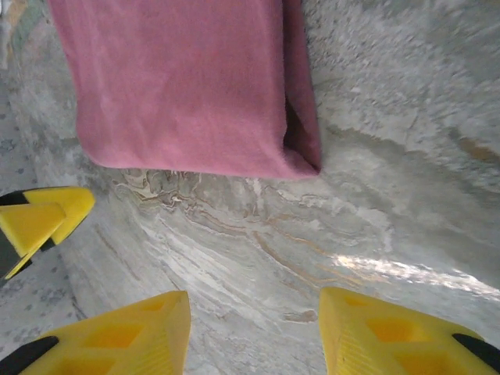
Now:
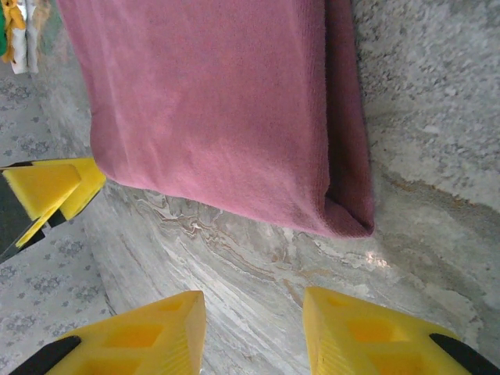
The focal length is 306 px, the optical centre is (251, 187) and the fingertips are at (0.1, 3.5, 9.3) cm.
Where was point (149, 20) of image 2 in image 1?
[142, 12]
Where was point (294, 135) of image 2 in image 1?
[261, 93]
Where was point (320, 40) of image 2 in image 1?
[279, 24]
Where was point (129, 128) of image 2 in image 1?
[116, 110]
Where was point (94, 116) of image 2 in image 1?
[79, 104]
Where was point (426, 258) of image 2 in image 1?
[357, 187]
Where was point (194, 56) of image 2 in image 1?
[181, 42]
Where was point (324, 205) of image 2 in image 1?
[283, 147]
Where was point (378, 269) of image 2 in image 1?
[325, 204]
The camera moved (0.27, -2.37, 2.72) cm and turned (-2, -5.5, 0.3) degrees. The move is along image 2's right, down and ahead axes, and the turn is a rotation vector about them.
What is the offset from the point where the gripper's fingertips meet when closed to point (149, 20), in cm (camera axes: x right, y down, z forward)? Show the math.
Same point in image 1: (142, 12)
Lens distortion: small
Without the rotation = (142, 12) rotated by (2, 5.5, -0.3) degrees = (171, 3)
Shift in x = 171 − 149 = 22 px
Pixels from centre = 171 − 251 = -80 px
Depth = (focal length × move right − pixels from centre × move ahead) / shift = (306 × 0.27 − (-80) × 2.72) / 22 = (82.62 − (-217.6)) / 22 = 300.22 / 22 = 13.6 cm
Right of the camera = (x − centre x) × depth / focal length = (149 − 251) × 13.6 / 306 = -4.5 cm
Down from the camera = (y − centre y) × depth / focal length = (20 − 187) × 13.6 / 306 = -7.4 cm
Offset = (right, down, depth) − fingertips = (-4.5, -7.4, 13.6) − (0.1, 3.5, 9.3) = (-4.6, -10.9, 4.3) cm
Between the fingers? no
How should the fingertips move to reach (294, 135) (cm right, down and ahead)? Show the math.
Same point in image 1: (261, 93)
Lens distortion: small
Without the rotation = (261, 93) rotated by (2, 5.5, -0.3) degrees = (290, 80)
Shift in y = 80 − 135 = -55 px
Pixels from centre = 80 − 187 = -107 px
Depth = (focal length × move down − pixels from centre × move ahead) / shift = (306 × (-2.37) − (-107) × 2.72) / (-55) = (-725.22 − (-291.04)) / (-55) = -434.18 / (-55) = 7.9 cm
Right of the camera = (x − centre x) × depth / focal length = (294 − 251) × 7.9 / 306 = 1.1 cm
Down from the camera = (y − centre y) × depth / focal length = (135 − 187) × 7.9 / 306 = -1.3 cm
Offset = (right, down, depth) − fingertips = (1.1, -1.3, 7.9) − (0.1, 3.5, 9.3) = (1.0, -4.8, -1.4) cm
Between the fingers? no
